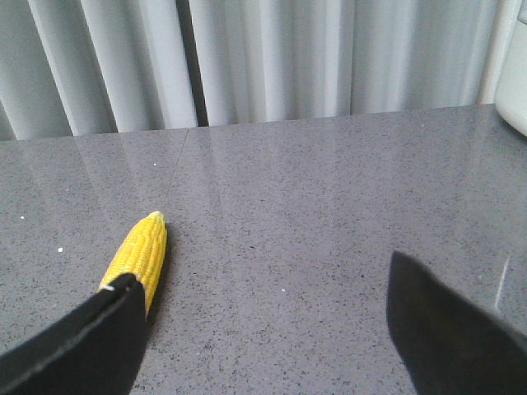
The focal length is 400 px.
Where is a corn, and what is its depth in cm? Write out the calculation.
Location: (140, 255)
Edges: (120, 246), (161, 266)
Apparent size = sqrt((161 - 120)^2 + (266 - 246)^2) = 46 px
Physical size ≈ 4.6 cm
Depth = focal length * physical size / apparent size = 400 * 4.6 / 46 = 40.0 cm
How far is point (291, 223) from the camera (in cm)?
50.0
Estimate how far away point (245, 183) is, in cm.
58.7
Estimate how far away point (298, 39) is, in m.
0.711
